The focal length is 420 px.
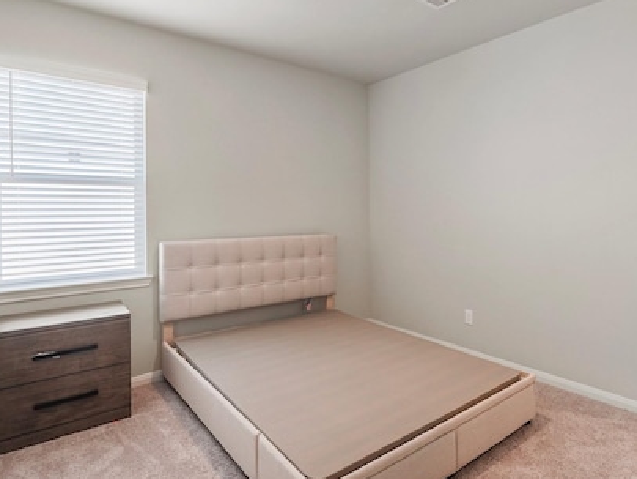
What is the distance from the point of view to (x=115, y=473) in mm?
2291

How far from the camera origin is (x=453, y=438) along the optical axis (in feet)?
6.43

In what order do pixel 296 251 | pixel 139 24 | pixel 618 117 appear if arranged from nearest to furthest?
1. pixel 618 117
2. pixel 139 24
3. pixel 296 251

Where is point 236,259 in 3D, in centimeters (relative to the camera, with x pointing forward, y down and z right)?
(357, 15, -64)

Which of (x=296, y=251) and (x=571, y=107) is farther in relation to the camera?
(x=296, y=251)

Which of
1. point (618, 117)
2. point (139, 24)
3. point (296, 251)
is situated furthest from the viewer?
point (296, 251)

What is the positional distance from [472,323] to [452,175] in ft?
4.31

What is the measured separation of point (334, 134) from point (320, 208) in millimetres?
777

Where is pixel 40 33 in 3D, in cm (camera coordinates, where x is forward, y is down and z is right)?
(288, -135, -178)

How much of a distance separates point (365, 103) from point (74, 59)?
266 cm

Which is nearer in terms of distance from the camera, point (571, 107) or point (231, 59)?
point (571, 107)

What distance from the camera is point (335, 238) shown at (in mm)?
4184

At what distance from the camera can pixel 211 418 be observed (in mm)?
2427

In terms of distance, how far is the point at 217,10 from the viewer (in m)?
2.89

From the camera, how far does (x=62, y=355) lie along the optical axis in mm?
2626

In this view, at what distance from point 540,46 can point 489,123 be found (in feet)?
2.17

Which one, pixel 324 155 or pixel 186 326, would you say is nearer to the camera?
pixel 186 326

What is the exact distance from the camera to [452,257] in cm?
369

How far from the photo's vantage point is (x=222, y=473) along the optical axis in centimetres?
223

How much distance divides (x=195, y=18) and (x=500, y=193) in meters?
2.65

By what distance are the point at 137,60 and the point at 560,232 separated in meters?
3.34

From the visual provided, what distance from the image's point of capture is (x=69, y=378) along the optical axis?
2647mm

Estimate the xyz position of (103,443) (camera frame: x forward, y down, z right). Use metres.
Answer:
(2.57, 1.13, -1.18)
